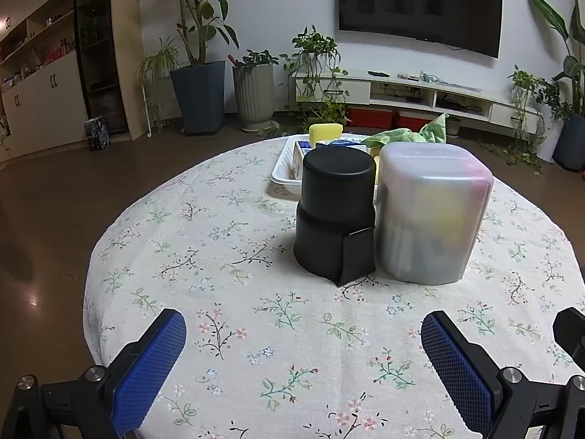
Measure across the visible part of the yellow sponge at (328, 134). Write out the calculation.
True size ≈ 5.6 cm
Endpoints: (309, 136), (341, 134)
Size in the image = √((341 - 309)² + (136 - 134)²) = 32 px
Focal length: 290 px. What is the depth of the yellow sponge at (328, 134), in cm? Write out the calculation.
Distance from the camera = focal length × true size / size in the image = 290 × 5.6 / 32 = 50.8 cm
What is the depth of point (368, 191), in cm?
25.2
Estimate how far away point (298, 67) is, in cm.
176.1
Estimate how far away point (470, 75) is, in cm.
180.5
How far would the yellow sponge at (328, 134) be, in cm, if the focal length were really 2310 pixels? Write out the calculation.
Distance from the camera = focal length × true size / size in the image = 2310 × 5.6 / 32 = 404.2 cm
